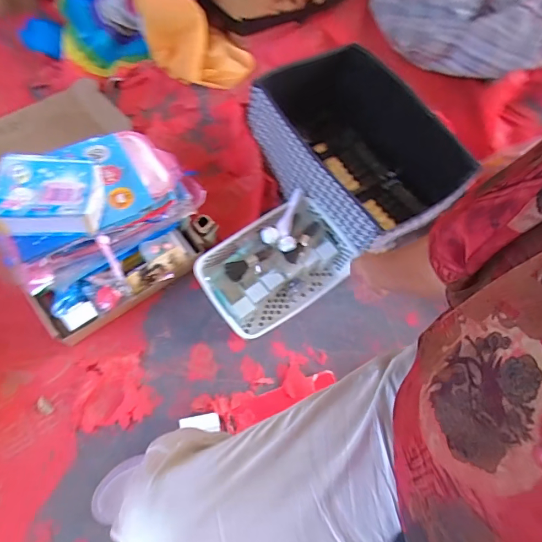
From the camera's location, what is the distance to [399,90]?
1004mm

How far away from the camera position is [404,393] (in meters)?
0.33

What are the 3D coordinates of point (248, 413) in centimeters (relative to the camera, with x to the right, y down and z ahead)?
(-4.5, 26.7, 77.1)

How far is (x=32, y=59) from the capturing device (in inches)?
38.59

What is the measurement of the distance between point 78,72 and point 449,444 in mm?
1112

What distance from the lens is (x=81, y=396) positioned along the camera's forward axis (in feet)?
2.38

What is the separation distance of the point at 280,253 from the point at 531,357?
24.24 inches

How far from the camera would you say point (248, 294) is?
791 millimetres

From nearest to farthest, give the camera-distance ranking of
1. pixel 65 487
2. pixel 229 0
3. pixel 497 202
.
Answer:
pixel 497 202
pixel 65 487
pixel 229 0

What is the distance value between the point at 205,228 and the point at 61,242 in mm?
275

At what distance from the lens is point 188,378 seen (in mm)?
784

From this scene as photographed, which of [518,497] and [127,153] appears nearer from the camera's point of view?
[518,497]

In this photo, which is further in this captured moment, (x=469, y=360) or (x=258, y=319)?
(x=258, y=319)

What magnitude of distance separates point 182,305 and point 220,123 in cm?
48.9

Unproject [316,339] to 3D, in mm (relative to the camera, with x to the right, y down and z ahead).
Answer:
(90, 139, 852)

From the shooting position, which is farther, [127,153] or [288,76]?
[288,76]

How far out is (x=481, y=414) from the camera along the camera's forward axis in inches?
9.53

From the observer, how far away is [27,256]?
62.6cm

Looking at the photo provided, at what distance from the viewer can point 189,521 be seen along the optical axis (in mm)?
301

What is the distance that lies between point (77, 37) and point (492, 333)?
3.748ft

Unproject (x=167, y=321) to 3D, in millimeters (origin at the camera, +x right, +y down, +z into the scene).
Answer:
(-213, 104, 820)

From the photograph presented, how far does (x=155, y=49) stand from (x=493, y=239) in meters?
1.07

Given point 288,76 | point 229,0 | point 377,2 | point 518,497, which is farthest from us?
point 377,2
